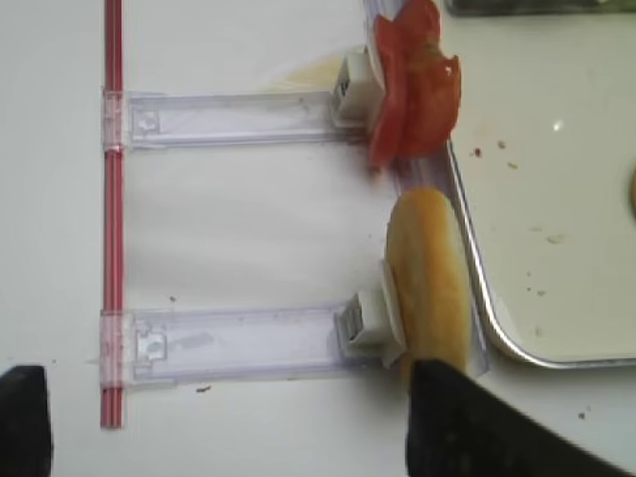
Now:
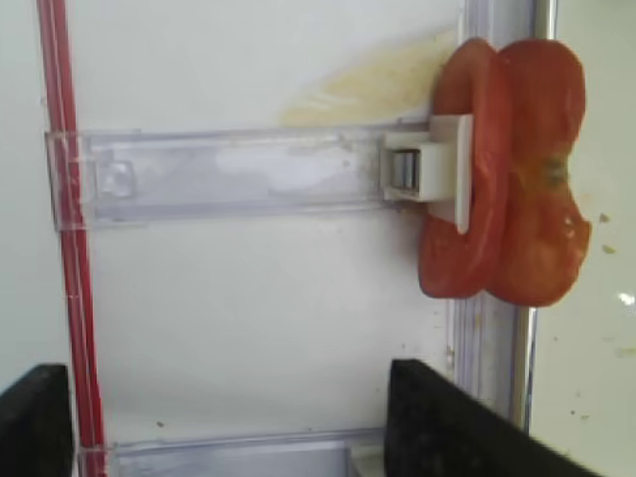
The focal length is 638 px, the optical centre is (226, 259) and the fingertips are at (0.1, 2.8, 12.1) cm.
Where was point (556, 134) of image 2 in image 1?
[426, 29]
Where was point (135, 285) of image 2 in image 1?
[157, 190]
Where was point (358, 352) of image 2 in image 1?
[332, 240]
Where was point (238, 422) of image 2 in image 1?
[240, 295]
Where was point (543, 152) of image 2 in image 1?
[422, 43]
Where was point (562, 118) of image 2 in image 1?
[426, 18]
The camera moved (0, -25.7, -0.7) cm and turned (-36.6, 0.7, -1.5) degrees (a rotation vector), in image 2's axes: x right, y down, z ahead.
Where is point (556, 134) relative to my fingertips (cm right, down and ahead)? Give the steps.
In image 1: (426, 29)
Lens distortion: small
With the camera's turn undone = (426, 29) rotated by (36.6, -0.7, 1.5) degrees = (570, -685)
Parallax in y = -685 - 134 = -819 px
Pixels from centre = -685 - 259 = -944 px
Depth = (focal length * move down - pixels from centre * move ahead) / parallax = (638 * (-25.7) - (-944) * (-0.7)) / (-819) = (-16396.6 - 660.8) / (-819) = -17057.4 / (-819) = 20.8 cm
Right of the camera = (x - centre x) * depth / focal length = (556 - 226) * 20.8 / 638 = 10.8 cm
Down from the camera = (y - centre y) * depth / focal length = (134 - 259) * 20.8 / 638 = -4.1 cm
From the fingertips = (right, down, depth) - fingertips = (10.8, -4.1, 20.8) - (0.1, 2.8, 12.1) = (10.7, -6.9, 8.7) cm
Is that point where the fingertips would close? no
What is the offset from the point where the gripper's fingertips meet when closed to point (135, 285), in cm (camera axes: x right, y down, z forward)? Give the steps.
In image 1: (157, 190)
Lens distortion: small
With the camera's turn undone = (157, 190) rotated by (36.6, -0.7, 1.5) degrees = (132, -335)
Parallax in y = -335 - 285 = -620 px
Pixels from centre = -335 - 259 = -594 px
Depth = (focal length * move down - pixels from centre * move ahead) / parallax = (638 * (-25.7) - (-594) * (-0.7)) / (-620) = (-16396.6 - 415.8) / (-620) = -16812.4 / (-620) = 27.1 cm
Right of the camera = (x - centre x) * depth / focal length = (135 - 226) * 27.1 / 638 = -3.9 cm
Down from the camera = (y - centre y) * depth / focal length = (285 - 259) * 27.1 / 638 = 1.1 cm
From the fingertips = (right, down, depth) - fingertips = (-3.9, 1.1, 27.1) - (0.1, 2.8, 12.1) = (-4.0, -1.7, 15.0) cm
Is that point where the fingertips would close? no
